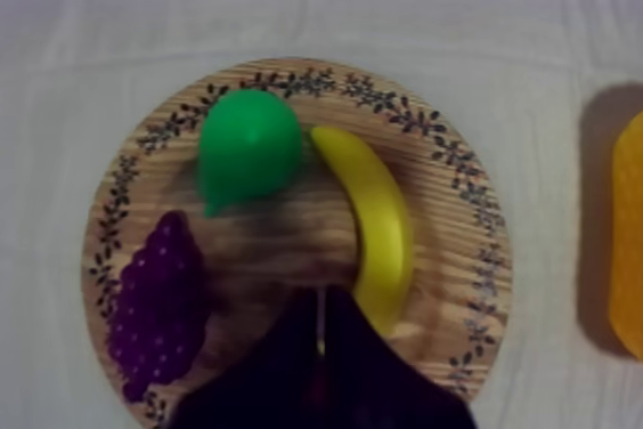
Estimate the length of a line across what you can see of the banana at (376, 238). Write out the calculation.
Real size ≈ 12.6 cm
Edges: (348, 132), (398, 320)
Size in the image = √((398 − 348)² + (320 − 132)²) = 195 px
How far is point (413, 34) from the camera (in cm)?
30.5
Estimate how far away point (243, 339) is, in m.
0.289
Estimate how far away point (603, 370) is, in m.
0.290
